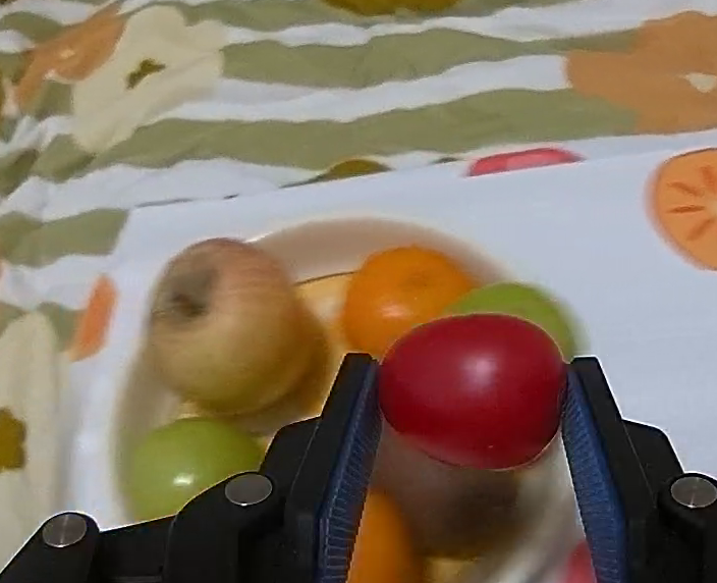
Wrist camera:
How far is the pale apple at (233, 329) located from the striped flower quilt at (437, 49) (inches)?
Answer: 22.3 inches.
How far is the red fruit at (475, 392) located from the spot at pixel (208, 43) (inches)?
Answer: 31.6 inches.
How far is the spot at pixel (351, 213) located from the spot at pixel (476, 550) (inches)?
Answer: 6.3 inches.
How far is the spot at pixel (223, 89) located from the spot at pixel (693, 387) (inches)?
Answer: 25.6 inches.
How far is the spot at pixel (400, 364) located from the spot at pixel (480, 276) (inches)?
Answer: 6.1 inches.
does the red fruit at (475, 392) exceed 9 inches in distance from the camera
Answer: No.
